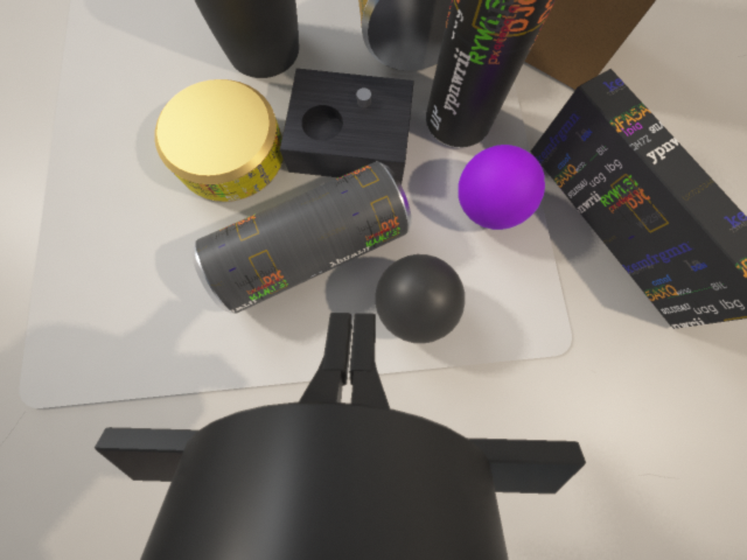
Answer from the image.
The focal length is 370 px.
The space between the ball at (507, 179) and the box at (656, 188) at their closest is 0.029 meters.
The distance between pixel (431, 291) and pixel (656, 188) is 0.147 meters.
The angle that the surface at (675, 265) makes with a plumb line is 0°.
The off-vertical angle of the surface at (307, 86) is 90°.
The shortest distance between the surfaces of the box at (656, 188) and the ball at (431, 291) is 0.119 meters.
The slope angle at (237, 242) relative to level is 9°.
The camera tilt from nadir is 14°.
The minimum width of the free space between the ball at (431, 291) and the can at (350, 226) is 0.016 meters.
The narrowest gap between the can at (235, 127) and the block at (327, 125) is 0.005 meters.
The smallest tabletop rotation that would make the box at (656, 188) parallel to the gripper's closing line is 57°.
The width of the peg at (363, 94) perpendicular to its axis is 0.010 meters.
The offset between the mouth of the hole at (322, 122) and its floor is 0.010 meters.
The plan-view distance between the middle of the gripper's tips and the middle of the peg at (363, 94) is 0.172 meters.
